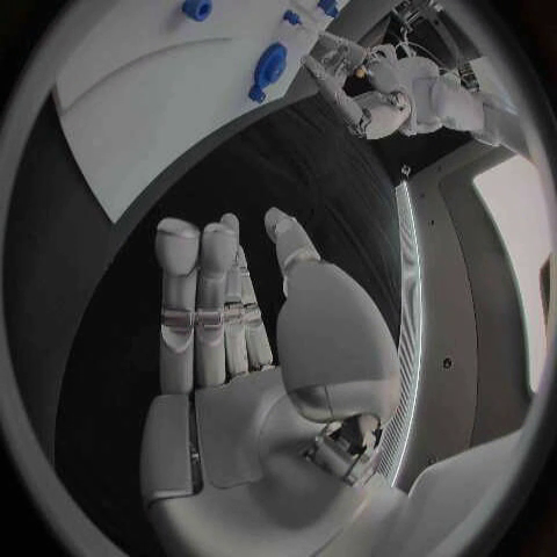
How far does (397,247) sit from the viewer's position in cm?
155.7

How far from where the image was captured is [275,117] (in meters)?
0.855

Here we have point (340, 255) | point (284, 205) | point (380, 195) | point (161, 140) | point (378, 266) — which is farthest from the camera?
point (380, 195)

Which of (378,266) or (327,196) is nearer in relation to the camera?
(327,196)

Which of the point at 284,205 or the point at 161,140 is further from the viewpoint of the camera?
the point at 284,205

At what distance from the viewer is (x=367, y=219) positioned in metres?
1.213

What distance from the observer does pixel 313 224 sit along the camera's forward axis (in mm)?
852

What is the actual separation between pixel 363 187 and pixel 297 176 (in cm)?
91.4

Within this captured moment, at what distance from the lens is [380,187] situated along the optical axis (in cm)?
160.1

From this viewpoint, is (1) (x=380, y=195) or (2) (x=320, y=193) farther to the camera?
(1) (x=380, y=195)

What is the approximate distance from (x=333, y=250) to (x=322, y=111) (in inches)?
50.69

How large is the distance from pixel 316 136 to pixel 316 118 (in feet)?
0.841

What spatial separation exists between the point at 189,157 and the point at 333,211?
38.37 inches

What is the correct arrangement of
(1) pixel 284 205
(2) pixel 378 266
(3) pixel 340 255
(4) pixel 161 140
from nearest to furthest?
(4) pixel 161 140, (1) pixel 284 205, (3) pixel 340 255, (2) pixel 378 266

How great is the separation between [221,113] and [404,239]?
2.440 meters

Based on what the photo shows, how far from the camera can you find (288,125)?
89.9 centimetres

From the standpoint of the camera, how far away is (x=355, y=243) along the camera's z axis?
3.409ft

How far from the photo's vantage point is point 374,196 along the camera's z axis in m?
1.412

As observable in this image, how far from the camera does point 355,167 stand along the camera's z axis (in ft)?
4.275

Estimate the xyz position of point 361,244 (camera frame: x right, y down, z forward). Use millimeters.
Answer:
(674, -206, 1079)

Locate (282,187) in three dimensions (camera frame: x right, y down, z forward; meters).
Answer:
(0.047, -0.389, 0.782)

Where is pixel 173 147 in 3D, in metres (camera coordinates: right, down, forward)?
(-0.112, -0.116, 0.129)

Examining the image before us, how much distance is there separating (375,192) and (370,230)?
23.79 inches
